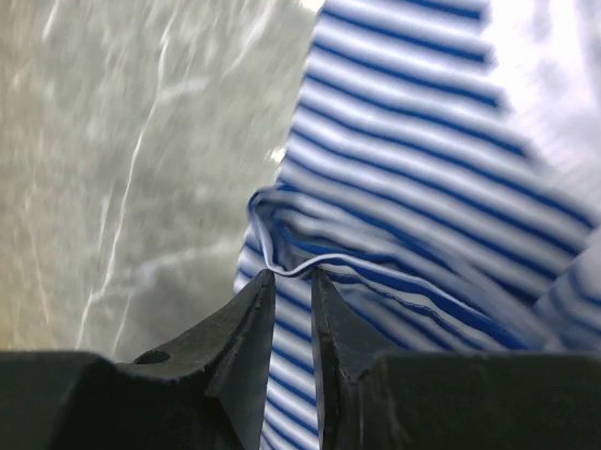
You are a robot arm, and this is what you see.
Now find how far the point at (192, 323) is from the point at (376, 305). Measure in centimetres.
11.2
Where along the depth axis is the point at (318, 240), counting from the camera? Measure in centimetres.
15.7
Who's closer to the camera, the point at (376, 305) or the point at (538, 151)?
point at (538, 151)
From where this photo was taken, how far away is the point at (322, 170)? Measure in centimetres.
15.0
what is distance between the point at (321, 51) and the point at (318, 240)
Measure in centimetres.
6.5
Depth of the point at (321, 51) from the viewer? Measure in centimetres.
13.9
